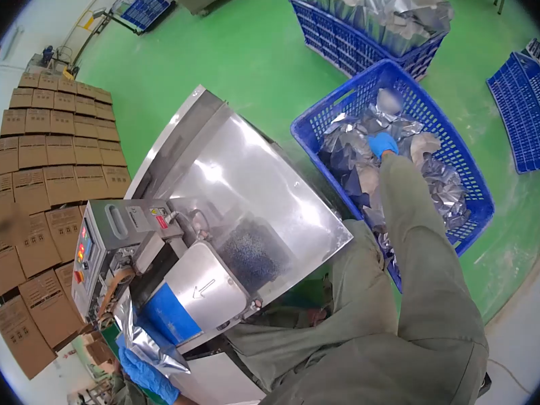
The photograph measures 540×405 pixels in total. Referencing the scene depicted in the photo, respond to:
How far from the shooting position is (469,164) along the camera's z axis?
1.334 feet

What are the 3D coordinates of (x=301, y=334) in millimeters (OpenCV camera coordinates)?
(78, 329, 440)

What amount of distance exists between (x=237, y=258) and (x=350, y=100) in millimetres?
600

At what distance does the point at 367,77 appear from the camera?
0.500m

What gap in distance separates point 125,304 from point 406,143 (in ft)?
3.172

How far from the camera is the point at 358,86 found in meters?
0.531

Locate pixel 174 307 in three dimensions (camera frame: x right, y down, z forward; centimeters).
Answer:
(-22.1, 24.1, 39.8)

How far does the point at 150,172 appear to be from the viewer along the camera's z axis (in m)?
0.579

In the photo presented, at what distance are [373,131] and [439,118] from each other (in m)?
0.296

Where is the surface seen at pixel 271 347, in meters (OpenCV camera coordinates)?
(0.002, 0.397, 0.468)

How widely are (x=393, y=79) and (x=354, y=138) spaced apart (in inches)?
10.35

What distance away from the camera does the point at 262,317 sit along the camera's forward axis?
638 mm

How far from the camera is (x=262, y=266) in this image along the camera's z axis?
0.479 metres

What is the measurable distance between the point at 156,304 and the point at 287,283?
33.4 cm

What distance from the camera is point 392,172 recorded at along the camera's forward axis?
0.405m

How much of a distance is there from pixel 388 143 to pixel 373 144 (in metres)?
0.049

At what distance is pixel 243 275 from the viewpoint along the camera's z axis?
49.5 centimetres

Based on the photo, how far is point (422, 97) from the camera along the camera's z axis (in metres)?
0.446
